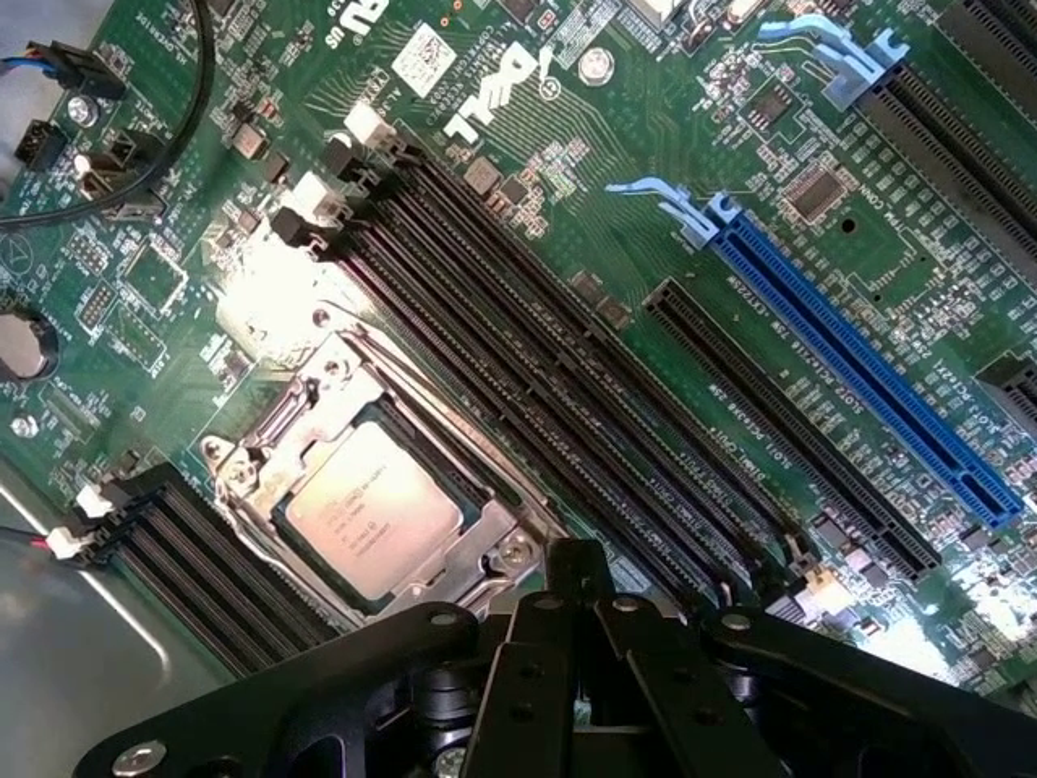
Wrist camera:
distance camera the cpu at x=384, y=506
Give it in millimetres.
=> 174
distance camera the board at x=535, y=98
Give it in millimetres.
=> 150
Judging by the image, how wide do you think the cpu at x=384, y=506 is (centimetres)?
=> 3.8
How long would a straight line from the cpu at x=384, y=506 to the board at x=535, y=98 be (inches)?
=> 4.4
